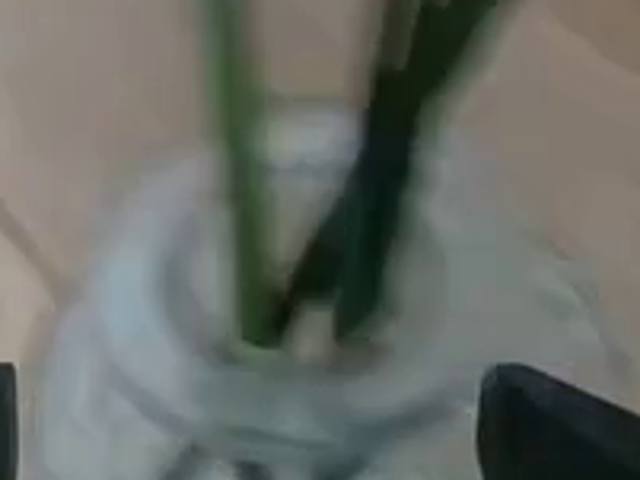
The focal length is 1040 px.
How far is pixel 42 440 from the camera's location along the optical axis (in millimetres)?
205

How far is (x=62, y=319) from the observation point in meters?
0.230

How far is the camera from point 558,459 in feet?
0.307

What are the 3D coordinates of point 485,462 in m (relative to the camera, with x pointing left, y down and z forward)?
(-0.016, 0.023, 0.111)

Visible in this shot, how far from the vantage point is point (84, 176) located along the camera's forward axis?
258 millimetres

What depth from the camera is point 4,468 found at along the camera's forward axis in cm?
9.5

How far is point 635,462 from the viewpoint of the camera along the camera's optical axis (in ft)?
0.280

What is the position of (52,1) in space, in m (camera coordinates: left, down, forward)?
(0.081, -0.072, 0.303)

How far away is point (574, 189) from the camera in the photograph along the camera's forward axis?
9.76 inches

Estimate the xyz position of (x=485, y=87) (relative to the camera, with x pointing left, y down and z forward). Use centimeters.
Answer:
(-4.0, -3.8, 26.9)

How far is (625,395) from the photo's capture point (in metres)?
0.215

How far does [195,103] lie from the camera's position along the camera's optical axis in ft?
0.892
